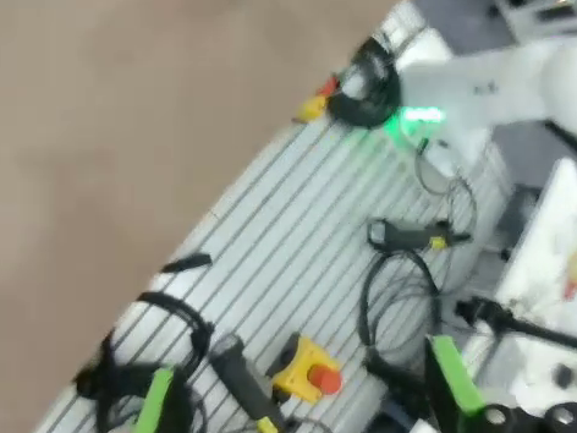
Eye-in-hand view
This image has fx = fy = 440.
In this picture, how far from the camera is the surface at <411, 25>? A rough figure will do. 69 cm.
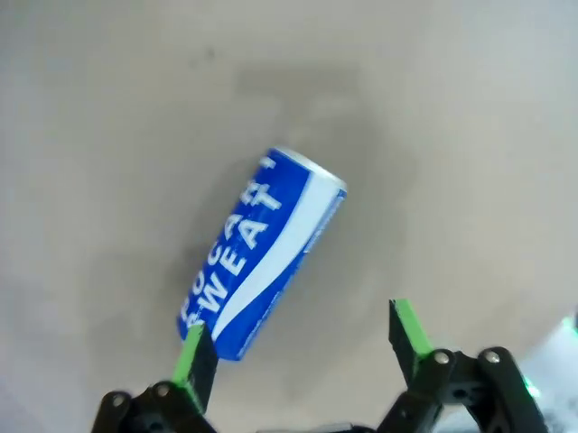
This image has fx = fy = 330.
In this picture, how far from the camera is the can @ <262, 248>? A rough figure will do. 18 cm.
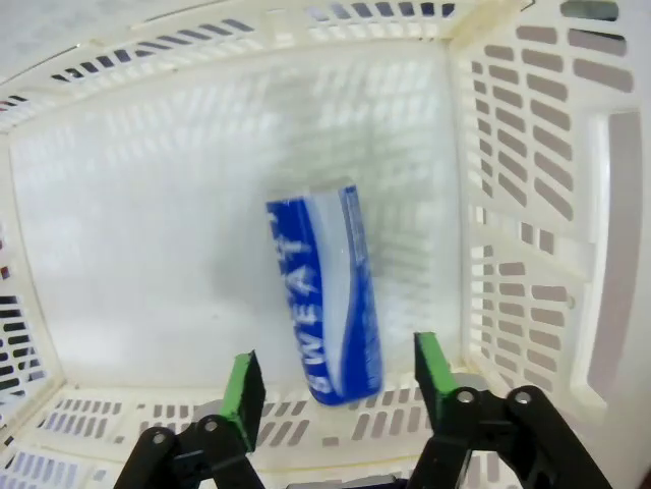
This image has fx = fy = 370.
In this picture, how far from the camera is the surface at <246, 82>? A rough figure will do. 22 cm.
